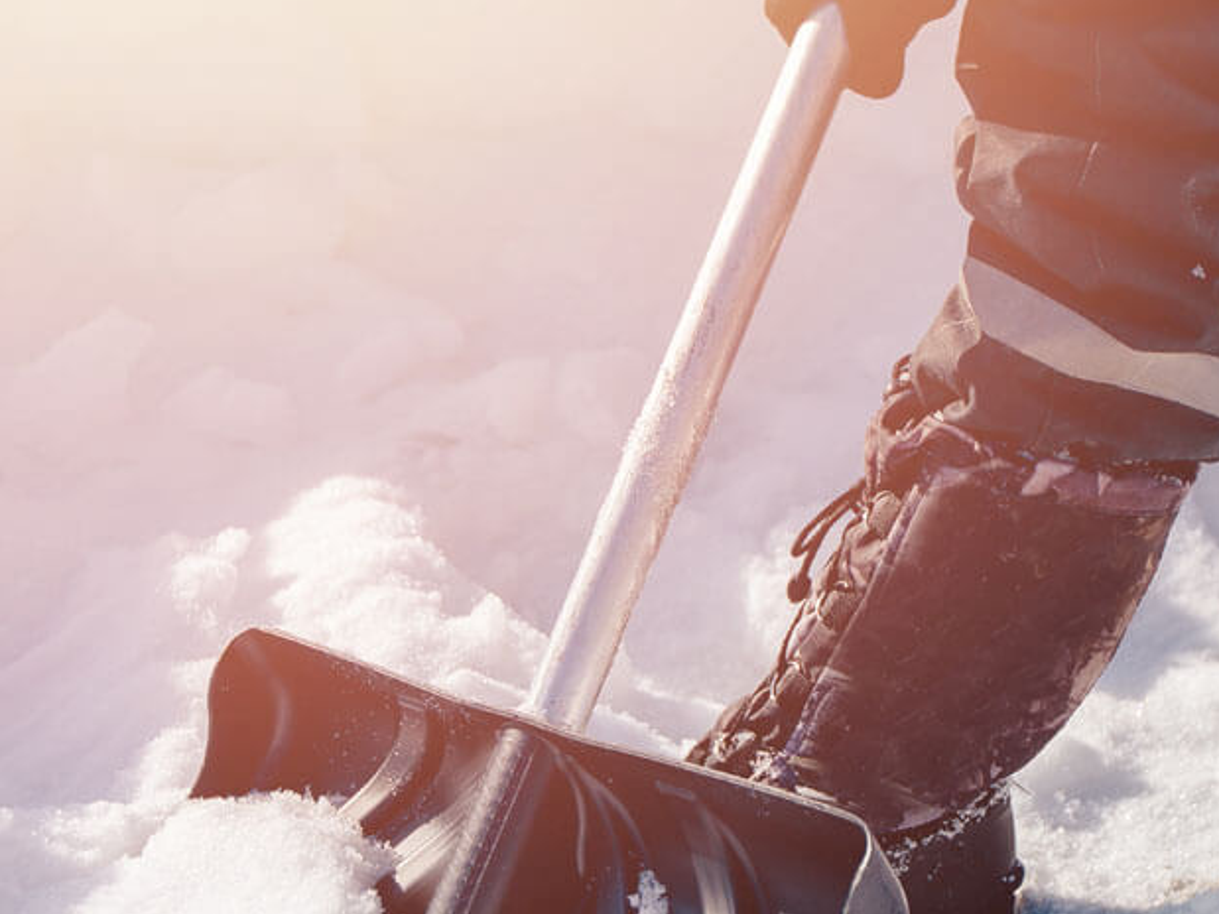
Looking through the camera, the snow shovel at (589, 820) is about 1.00 meters away.
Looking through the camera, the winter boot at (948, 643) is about 0.99 meters away.
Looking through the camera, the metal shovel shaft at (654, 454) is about 1.05 meters away.
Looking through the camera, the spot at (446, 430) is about 1.61 meters away.
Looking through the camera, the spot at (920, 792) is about 1.04 meters away.
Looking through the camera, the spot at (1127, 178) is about 0.90 meters away.
